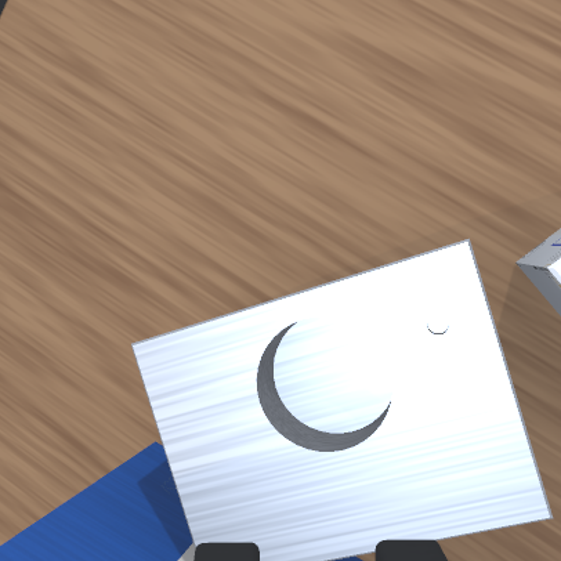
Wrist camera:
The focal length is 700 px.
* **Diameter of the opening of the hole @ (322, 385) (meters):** 0.027 m
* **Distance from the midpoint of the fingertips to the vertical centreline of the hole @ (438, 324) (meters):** 0.040 m
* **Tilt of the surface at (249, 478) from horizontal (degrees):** 0°
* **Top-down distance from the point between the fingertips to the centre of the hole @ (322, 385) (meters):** 0.023 m
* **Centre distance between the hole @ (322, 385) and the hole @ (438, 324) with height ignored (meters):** 0.025 m
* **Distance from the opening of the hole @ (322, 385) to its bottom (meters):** 0.015 m
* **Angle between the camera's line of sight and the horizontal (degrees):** 77°
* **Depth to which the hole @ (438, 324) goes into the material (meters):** 0.003 m
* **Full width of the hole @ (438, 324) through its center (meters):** 0.004 m
